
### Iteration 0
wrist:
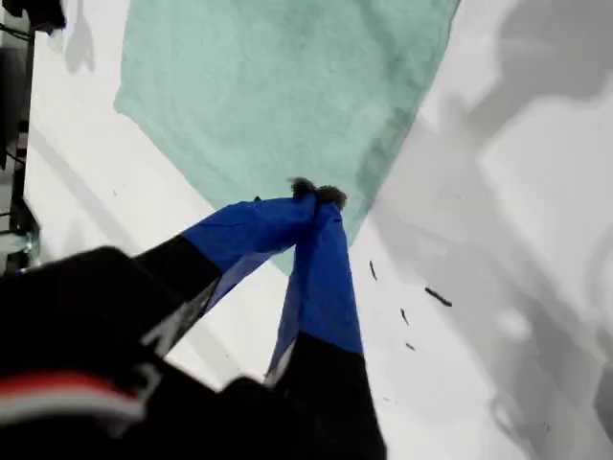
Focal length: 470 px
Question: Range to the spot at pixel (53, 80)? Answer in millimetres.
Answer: 488 mm

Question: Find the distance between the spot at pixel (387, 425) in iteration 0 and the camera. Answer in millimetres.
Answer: 285 mm


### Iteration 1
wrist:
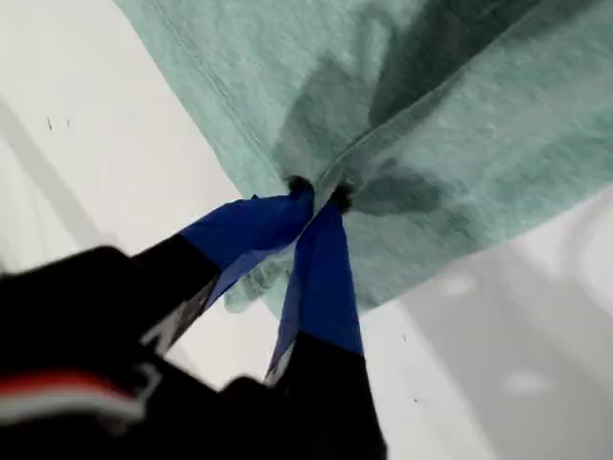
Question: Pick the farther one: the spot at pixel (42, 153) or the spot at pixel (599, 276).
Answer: the spot at pixel (42, 153)

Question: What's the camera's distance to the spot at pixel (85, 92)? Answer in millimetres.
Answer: 222 mm

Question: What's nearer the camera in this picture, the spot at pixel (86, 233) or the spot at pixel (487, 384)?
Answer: the spot at pixel (487, 384)


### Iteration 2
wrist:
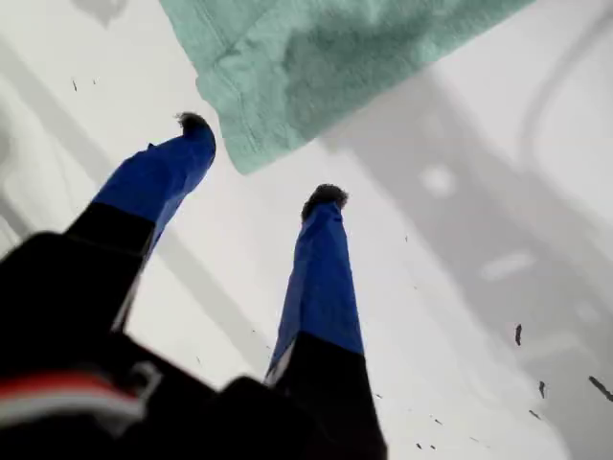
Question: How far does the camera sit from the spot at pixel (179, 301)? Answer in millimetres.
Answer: 342 mm


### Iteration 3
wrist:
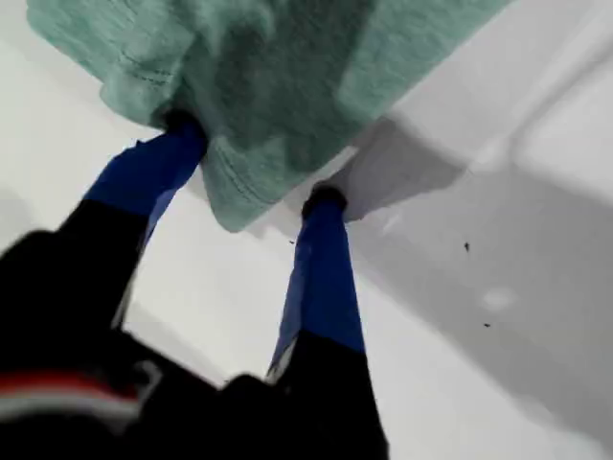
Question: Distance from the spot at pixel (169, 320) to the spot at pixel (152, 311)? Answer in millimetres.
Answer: 10 mm

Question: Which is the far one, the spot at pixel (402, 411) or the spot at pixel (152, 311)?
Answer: the spot at pixel (152, 311)


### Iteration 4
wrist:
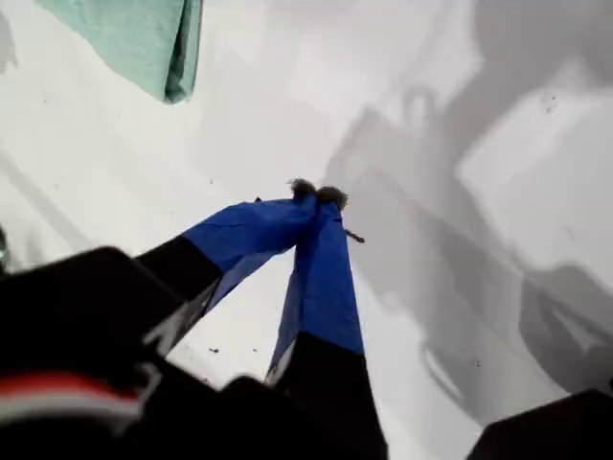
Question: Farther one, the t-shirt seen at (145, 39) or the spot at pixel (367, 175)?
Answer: the t-shirt seen at (145, 39)

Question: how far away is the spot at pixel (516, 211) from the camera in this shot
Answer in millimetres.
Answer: 165 mm

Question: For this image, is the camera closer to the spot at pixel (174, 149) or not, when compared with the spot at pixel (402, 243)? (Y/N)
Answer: N

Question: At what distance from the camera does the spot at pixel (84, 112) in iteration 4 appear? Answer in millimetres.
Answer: 362 mm

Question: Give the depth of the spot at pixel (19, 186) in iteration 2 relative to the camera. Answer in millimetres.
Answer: 383 mm

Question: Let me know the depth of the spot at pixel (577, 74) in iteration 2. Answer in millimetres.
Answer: 156 mm

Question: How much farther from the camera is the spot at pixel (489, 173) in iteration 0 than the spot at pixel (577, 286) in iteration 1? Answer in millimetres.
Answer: 89 mm

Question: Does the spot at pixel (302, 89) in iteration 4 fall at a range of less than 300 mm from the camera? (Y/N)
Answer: Y

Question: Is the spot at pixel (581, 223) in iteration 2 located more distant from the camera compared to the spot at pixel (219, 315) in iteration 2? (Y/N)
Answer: N

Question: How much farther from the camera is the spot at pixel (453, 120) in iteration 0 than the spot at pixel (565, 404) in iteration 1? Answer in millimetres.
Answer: 78 mm

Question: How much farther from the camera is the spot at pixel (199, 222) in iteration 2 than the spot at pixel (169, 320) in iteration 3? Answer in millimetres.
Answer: 50 mm

